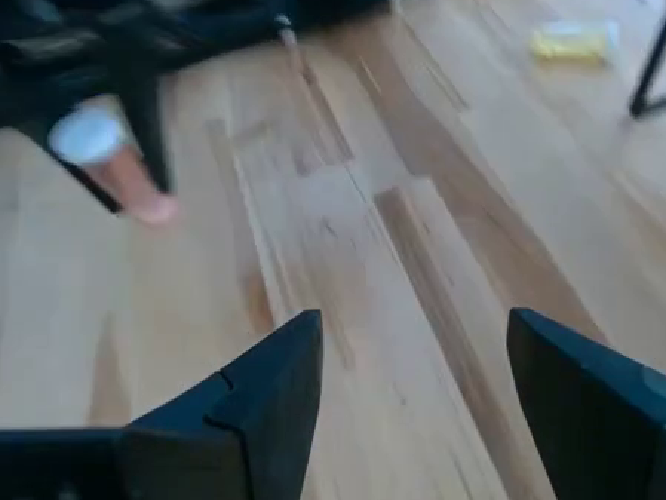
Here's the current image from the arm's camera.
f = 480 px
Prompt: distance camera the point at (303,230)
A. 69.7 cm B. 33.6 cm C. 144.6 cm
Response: B

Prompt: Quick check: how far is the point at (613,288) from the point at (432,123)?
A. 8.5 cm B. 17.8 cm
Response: B

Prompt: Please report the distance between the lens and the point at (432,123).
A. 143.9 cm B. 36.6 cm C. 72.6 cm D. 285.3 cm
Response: B

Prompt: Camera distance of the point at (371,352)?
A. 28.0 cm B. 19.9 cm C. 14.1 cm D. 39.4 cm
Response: A

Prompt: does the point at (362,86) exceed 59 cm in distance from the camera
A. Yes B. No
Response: B

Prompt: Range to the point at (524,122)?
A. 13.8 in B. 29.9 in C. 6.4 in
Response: A

